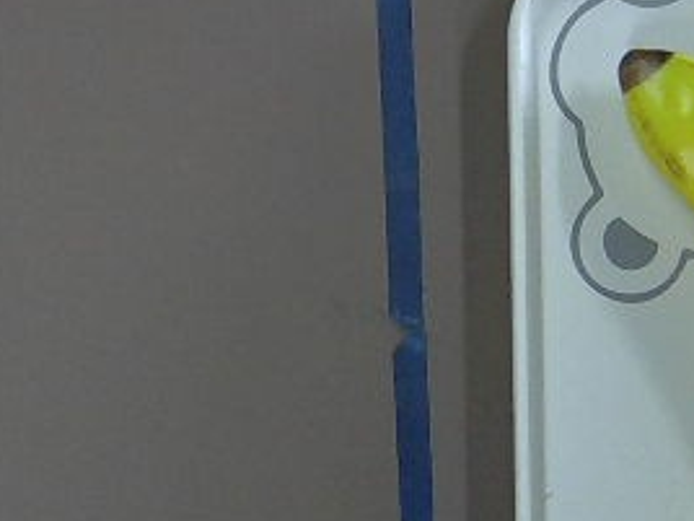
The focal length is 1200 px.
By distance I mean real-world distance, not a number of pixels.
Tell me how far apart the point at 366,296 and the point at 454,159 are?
0.155ft

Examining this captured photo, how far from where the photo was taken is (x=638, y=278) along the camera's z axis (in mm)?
364

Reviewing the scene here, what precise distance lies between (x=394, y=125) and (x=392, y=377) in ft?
0.240

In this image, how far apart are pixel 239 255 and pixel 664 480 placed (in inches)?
5.61

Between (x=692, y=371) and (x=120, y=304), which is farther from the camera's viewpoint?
(x=692, y=371)

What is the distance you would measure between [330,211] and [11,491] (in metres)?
0.122

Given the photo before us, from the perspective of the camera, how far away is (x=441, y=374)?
1.182ft

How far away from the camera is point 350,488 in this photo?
360 millimetres

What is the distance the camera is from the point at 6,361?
0.341 meters

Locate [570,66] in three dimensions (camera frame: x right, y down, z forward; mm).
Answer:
(65, -56, 353)

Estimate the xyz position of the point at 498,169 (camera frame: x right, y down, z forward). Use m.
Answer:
(0.044, -0.027, 0.356)

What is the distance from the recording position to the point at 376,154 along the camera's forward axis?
350 millimetres

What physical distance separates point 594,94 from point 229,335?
0.127m

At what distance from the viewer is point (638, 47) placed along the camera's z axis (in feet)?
1.168

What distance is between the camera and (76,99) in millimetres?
335

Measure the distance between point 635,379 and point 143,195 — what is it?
0.154 m

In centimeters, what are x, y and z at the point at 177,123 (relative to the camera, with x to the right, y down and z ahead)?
(-4.8, -3.9, 34.0)

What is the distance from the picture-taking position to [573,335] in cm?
36.3

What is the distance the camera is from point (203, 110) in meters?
0.341

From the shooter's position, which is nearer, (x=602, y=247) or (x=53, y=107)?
(x=53, y=107)

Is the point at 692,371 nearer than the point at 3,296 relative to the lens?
No
